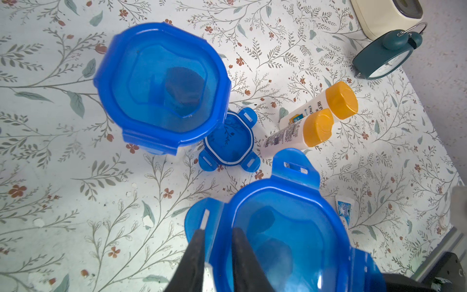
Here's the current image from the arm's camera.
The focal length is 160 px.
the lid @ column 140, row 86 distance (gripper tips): 4.2 inches
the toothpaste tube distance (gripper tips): 11.5 inches
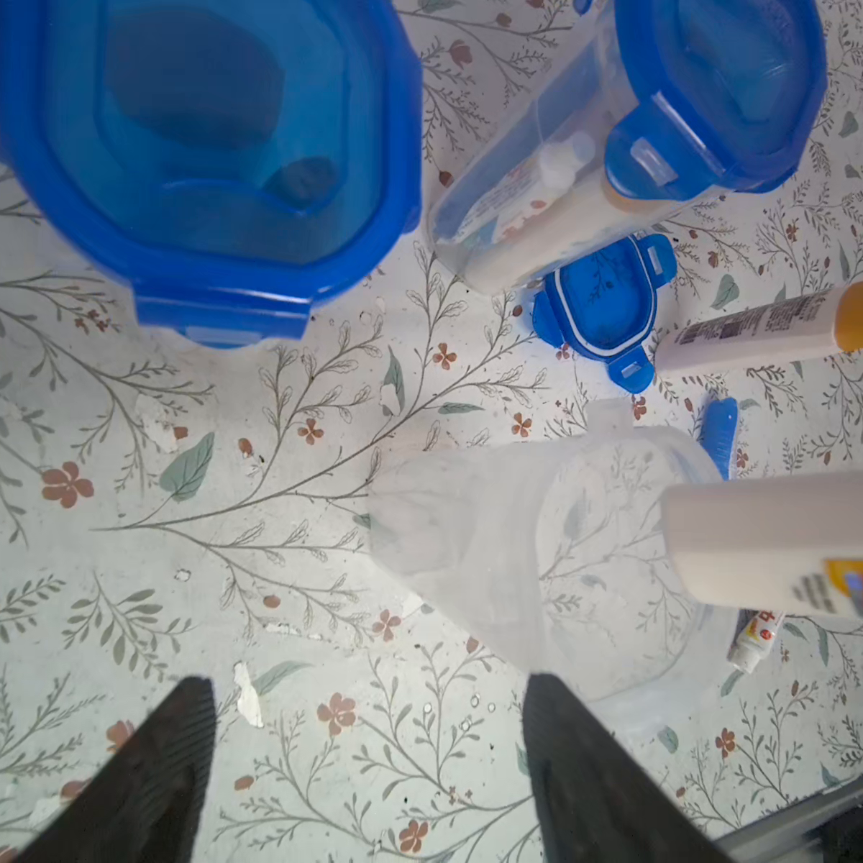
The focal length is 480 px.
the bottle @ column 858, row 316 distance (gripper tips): 11.1 inches
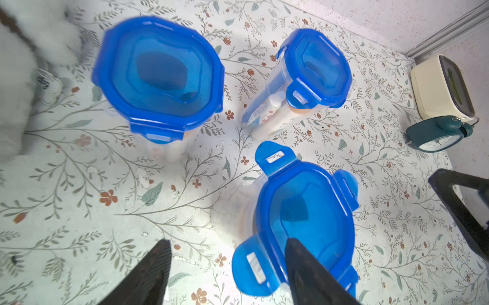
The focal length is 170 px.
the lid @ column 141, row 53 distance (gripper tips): 5.4 inches
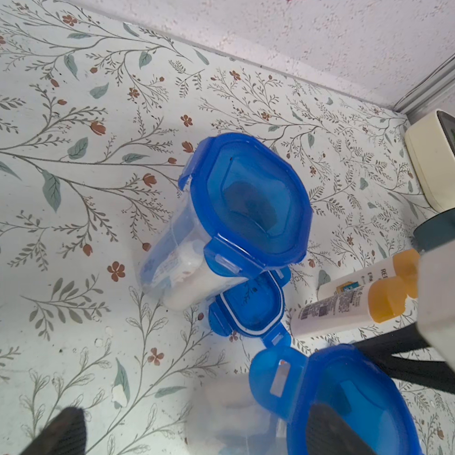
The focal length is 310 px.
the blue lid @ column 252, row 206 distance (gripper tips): 4.9 inches
